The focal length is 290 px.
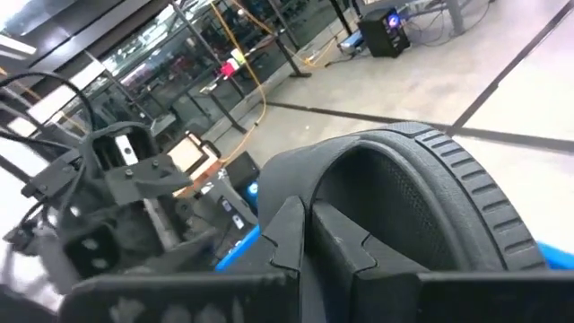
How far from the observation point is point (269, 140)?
12.256 ft

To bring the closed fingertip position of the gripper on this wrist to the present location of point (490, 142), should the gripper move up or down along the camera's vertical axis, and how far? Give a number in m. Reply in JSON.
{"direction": "up", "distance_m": 0.118}

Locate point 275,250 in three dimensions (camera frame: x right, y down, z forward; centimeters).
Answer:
(-0.2, 2.1, 6.6)

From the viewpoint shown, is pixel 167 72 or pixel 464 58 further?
pixel 167 72

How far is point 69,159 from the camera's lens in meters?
0.289

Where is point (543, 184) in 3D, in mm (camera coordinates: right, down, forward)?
(1241, 123, 1384)

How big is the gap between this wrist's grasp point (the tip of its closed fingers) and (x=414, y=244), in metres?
0.042

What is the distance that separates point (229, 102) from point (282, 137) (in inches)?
76.02

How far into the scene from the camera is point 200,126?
5045 millimetres

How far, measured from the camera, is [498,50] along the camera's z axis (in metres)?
2.332

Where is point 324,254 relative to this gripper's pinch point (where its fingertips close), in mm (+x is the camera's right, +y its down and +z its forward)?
(1, 9, -24)

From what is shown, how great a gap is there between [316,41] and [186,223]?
5.637 meters

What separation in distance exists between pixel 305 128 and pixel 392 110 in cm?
105.9

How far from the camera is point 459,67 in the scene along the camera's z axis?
2.471 m

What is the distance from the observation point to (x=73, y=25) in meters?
4.231

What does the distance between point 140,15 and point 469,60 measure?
448.5cm

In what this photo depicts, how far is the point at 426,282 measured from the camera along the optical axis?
0.037m

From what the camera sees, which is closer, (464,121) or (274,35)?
(464,121)

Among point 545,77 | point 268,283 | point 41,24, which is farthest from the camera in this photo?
point 41,24

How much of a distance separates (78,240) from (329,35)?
5.663 m

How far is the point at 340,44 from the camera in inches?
175.83

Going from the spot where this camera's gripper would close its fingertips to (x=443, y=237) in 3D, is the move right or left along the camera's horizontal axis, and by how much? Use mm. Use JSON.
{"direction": "right", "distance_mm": 43}

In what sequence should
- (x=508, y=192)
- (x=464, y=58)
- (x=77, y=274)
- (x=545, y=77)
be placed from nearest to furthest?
(x=77, y=274), (x=508, y=192), (x=545, y=77), (x=464, y=58)

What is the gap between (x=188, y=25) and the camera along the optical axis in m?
4.589

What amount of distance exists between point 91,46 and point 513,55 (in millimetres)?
5235

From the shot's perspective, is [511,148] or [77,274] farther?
[511,148]

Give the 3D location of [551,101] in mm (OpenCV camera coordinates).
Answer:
(1563, -334, 1697)
